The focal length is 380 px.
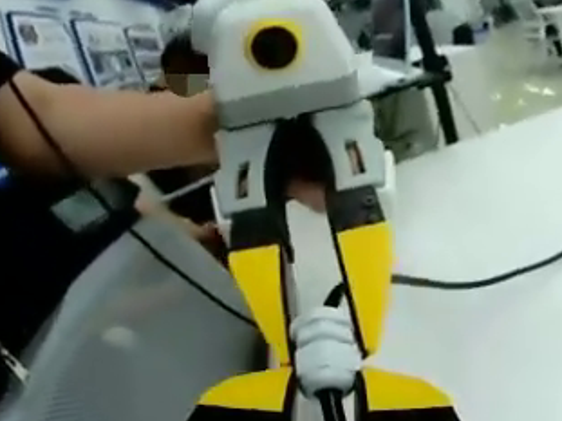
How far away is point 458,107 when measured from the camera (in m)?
1.931

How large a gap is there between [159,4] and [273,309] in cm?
490.7

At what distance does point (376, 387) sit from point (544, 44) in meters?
4.970

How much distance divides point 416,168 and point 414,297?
33.2 centimetres

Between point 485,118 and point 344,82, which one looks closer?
point 344,82

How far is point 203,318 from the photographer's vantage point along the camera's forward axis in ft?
1.144

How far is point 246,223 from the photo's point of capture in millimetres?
166

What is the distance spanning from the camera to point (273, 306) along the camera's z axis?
136mm

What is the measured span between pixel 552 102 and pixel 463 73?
1612 millimetres

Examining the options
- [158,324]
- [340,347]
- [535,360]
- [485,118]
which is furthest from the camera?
[485,118]

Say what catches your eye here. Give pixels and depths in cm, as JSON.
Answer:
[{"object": "gland", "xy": [326, 360], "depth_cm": 10.7}]

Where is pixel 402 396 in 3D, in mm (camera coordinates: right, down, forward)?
(30, 48, 86)

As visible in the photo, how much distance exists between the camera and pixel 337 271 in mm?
443

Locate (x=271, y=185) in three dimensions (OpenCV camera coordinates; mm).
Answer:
(-4, -12, 184)

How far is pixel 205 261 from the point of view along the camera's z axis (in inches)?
16.21

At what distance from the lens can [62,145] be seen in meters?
0.304

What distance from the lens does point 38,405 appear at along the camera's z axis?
180 millimetres

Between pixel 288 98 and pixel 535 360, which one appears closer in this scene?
pixel 288 98
